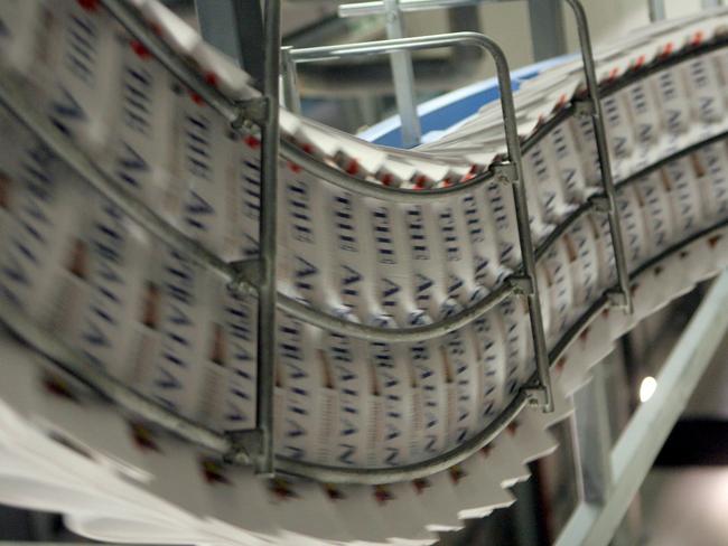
Taking depth into account, the steel support bar at 513,163 and the surface at 197,118 are 0.66 m apart.
Measured in 3D, the distance from the surface at 167,198 to the surface at 515,328 is 0.88 m.
The camera is separated from the steel support bar at 513,163 by 2.69 m.
The z-distance from the camera to the surface at 167,198 is 2.09 m.
